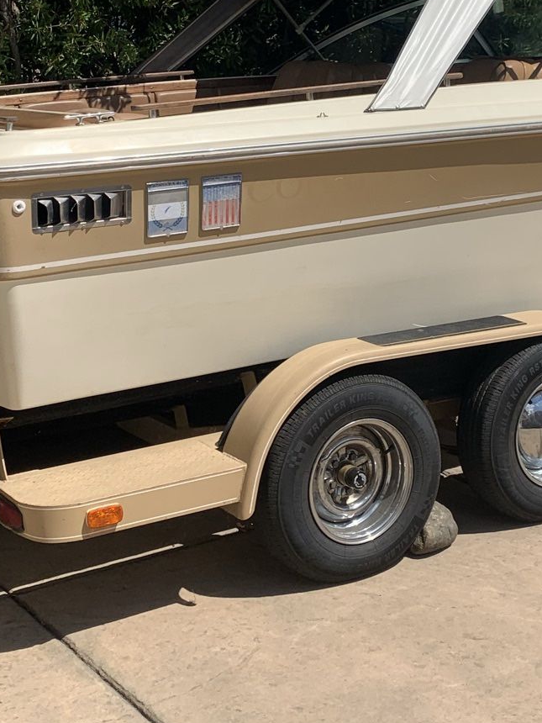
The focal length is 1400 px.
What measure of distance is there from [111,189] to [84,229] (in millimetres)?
143

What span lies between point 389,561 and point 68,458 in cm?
161

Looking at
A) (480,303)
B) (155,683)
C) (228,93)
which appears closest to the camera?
(155,683)

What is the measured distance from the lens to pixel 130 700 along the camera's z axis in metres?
4.13

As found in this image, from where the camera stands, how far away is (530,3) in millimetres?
5528

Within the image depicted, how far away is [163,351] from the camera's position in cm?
447

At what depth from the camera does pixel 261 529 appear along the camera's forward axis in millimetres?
4648

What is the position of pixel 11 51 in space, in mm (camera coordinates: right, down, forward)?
(-1283, -1529, 6870)

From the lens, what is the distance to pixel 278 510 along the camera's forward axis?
4571 mm

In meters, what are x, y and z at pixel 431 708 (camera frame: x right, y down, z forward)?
(0.45, 0.96, 4.00)

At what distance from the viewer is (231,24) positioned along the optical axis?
6490mm

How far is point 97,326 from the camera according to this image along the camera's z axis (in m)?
4.28

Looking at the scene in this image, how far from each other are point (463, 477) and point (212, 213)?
171 centimetres

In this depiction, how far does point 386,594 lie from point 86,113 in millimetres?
1882

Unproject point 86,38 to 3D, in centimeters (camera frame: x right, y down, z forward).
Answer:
(-93, -163, 698)

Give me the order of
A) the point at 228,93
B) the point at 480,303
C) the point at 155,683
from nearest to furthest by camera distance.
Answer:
the point at 155,683 < the point at 480,303 < the point at 228,93

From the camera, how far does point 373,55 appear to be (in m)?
6.07

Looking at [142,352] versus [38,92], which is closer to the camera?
[142,352]

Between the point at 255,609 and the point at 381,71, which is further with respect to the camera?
the point at 381,71

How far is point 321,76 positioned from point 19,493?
271cm

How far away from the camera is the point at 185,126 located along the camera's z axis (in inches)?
169

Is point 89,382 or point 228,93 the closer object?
point 89,382

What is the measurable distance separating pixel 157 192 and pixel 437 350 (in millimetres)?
1183
